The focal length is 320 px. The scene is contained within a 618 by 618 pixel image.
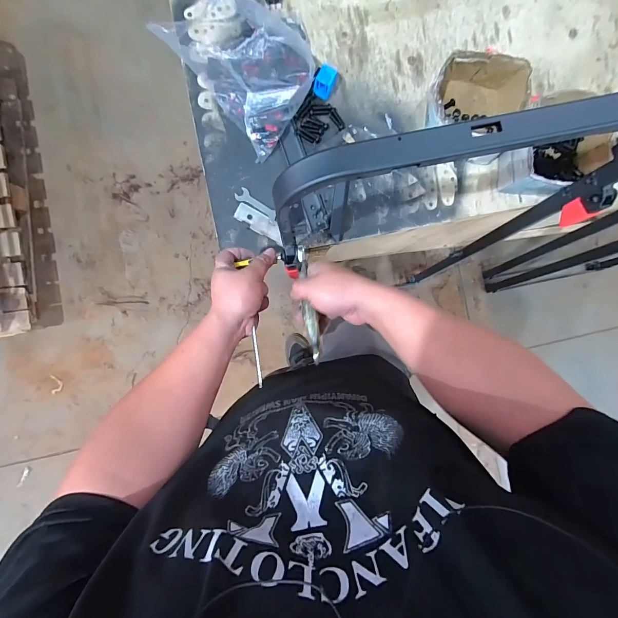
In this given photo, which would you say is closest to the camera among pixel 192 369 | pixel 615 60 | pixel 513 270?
pixel 192 369

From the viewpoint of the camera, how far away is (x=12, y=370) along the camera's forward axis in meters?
1.33

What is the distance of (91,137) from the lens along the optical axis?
1.38 m

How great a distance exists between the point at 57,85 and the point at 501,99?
175.2 cm

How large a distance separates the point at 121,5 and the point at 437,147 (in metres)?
1.90

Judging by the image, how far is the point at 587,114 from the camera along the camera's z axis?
297mm

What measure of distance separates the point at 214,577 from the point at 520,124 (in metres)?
0.42

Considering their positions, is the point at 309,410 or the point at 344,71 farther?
the point at 344,71

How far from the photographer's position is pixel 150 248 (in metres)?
1.35

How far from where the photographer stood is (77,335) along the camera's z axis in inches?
52.85

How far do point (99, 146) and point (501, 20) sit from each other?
1.49m

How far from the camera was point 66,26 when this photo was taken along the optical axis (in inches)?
54.58

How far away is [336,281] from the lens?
1.312ft

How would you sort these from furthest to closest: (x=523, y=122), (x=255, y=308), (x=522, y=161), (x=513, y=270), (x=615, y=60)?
1. (x=513, y=270)
2. (x=615, y=60)
3. (x=522, y=161)
4. (x=255, y=308)
5. (x=523, y=122)

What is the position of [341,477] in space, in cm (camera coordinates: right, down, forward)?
(2.7, 14.2, 26.9)

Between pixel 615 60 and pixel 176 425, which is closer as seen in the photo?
pixel 176 425

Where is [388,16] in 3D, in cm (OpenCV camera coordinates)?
(15.2, -55.9, 61.1)

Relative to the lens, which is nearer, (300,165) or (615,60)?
(300,165)

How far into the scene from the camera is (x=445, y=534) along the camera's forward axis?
0.19m

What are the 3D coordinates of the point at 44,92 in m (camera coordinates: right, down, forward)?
(-1.142, -0.938, 1.380)

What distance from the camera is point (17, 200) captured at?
1305mm

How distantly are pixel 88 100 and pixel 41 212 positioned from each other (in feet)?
1.75

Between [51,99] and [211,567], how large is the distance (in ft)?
6.27
